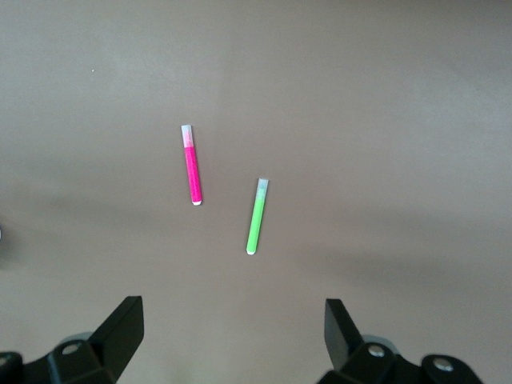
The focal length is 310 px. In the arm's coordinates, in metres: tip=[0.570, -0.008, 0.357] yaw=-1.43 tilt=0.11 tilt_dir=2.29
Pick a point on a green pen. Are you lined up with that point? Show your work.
Green pen: pixel (262, 183)
Where the gripper would land: (268, 191)
Gap right in the image ≈ -0.011 m
Gap up in the image ≈ 0.014 m
Image right, in the arm's axes = (cos(yaw), sin(yaw)) = (cos(-1.43), sin(-1.43)) = (0.140, -0.990)
Image up, in the arm's axes = (-sin(yaw), cos(yaw)) = (0.990, 0.140)
Move = gap right * image right + gap up * image up = -0.011 * (0.140, -0.990) + 0.014 * (0.990, 0.140) = (0.012, 0.013) m
New position = tip + move = (0.570, -0.008) + (0.012, 0.013) = (0.582, 0.005) m
Distance to move = sqrt(0.012^2 + 0.013^2) = 0.018 m
Lined up (within 0.02 m)? 0.018 < 0.02, so yes
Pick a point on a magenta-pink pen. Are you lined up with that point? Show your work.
Magenta-pink pen: pixel (190, 160)
Where the gripper would land: (268, 191)
Gap right in the image ≈ -0.127 m
Gap up in the image ≈ 0.053 m
Image right, in the arm's axes = (cos(yaw), sin(yaw)) = (cos(-1.43), sin(-1.43)) = (0.140, -0.990)
Image up, in the arm's axes = (-sin(yaw), cos(yaw)) = (0.990, 0.140)
Move = gap right * image right + gap up * image up = -0.127 * (0.140, -0.990) + 0.053 * (0.990, 0.140) = (0.035, 0.133) m
New position = tip + move = (0.570, -0.008) + (0.035, 0.133) = (0.605, 0.125) m
Distance to move = sqrt(0.035^2 + 0.133^2) = 0.138 m
Lined up (within 0.02 m)? 0.138 >= 0.02, so no
